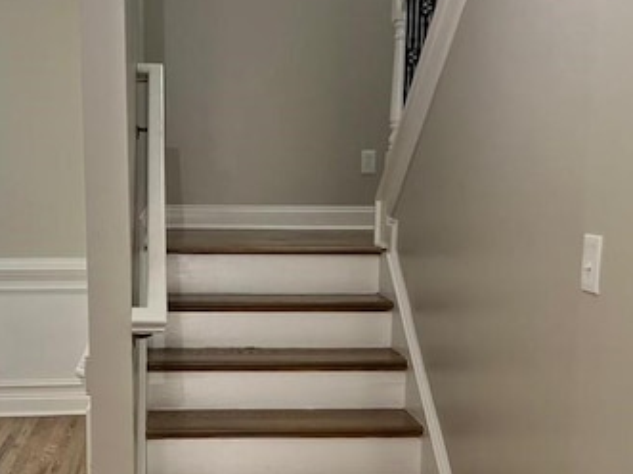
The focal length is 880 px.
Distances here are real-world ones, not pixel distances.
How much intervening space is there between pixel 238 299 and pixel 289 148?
4.60 ft

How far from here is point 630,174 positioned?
1.75 metres

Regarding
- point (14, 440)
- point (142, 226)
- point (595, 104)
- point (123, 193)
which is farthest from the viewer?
point (14, 440)

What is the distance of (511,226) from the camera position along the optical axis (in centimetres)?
230

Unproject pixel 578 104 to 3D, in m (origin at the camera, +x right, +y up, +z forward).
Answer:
(0.55, 0.28, 1.96)

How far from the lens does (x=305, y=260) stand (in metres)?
3.57

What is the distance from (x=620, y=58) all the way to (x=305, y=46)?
9.54 feet

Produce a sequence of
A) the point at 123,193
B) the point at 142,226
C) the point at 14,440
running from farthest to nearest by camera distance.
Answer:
the point at 14,440 > the point at 142,226 > the point at 123,193

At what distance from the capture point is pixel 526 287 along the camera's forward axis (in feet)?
7.20

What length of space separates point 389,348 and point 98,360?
1397mm

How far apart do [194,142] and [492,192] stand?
2.38 m

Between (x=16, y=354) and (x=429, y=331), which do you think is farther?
(x=16, y=354)

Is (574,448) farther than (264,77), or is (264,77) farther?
(264,77)

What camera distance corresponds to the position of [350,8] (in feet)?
15.1

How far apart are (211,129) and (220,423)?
2.02 meters

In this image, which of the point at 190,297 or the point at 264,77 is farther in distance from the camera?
the point at 264,77

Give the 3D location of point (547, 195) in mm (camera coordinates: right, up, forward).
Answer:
(525, 89, 2087)

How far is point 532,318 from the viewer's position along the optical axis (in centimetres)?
216

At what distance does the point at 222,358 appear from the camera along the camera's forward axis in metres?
3.08

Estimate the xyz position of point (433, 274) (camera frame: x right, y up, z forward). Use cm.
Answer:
(38, -13, 297)

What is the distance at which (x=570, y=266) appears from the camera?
197 centimetres

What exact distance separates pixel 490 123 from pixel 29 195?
10.3ft

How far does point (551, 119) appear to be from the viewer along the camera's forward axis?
2083 mm
